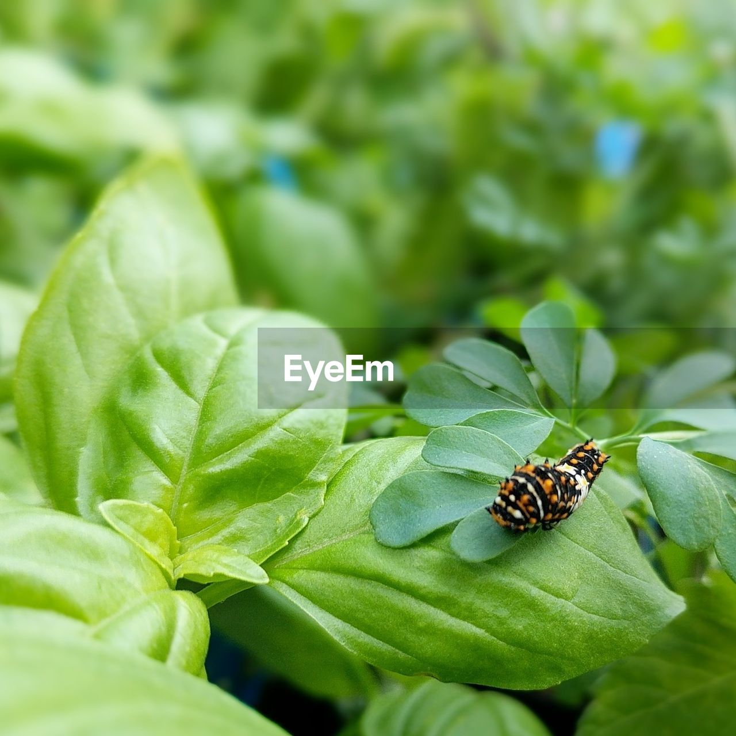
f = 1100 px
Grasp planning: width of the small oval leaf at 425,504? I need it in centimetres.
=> 0.9 centimetres
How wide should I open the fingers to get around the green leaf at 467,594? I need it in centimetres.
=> 3.5 centimetres
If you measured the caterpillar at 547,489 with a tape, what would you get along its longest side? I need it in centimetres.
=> 1.8 centimetres
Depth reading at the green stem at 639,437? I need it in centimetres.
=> 18.1 centimetres
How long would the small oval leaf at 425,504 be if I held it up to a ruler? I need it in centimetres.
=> 1.9 centimetres
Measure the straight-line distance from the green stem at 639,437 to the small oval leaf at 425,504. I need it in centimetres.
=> 4.2 centimetres
